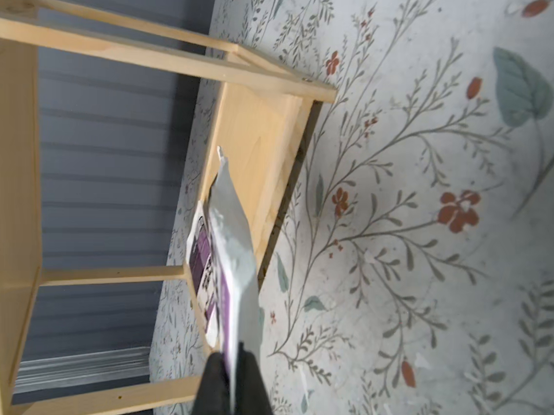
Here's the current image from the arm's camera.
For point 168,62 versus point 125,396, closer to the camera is point 168,62.
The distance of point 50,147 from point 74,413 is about 41.7 cm.
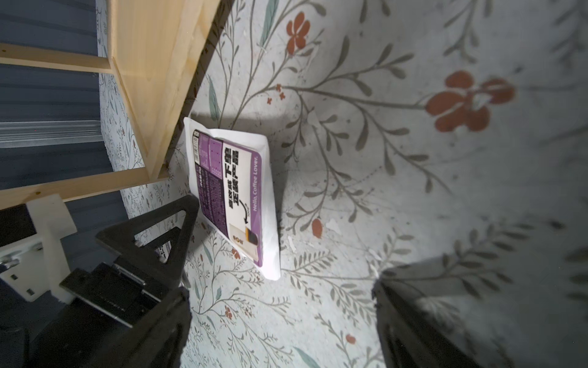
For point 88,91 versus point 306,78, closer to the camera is point 306,78.
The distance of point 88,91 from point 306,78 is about 74.4 cm.
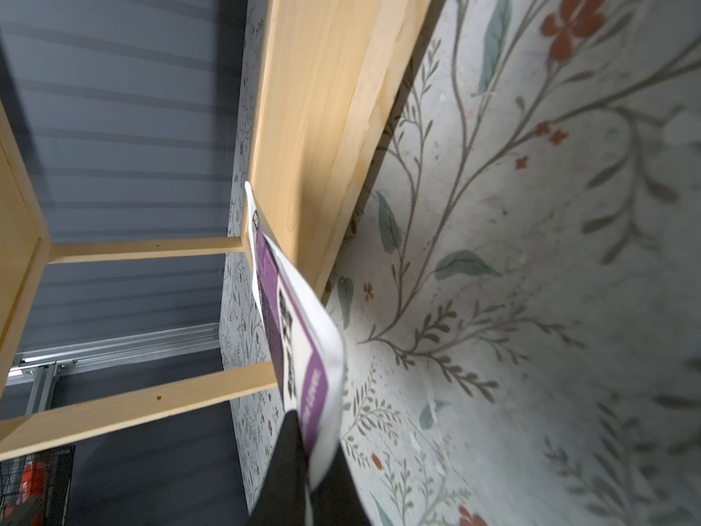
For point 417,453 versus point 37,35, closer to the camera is point 417,453.
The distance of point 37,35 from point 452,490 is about 57.3 cm.
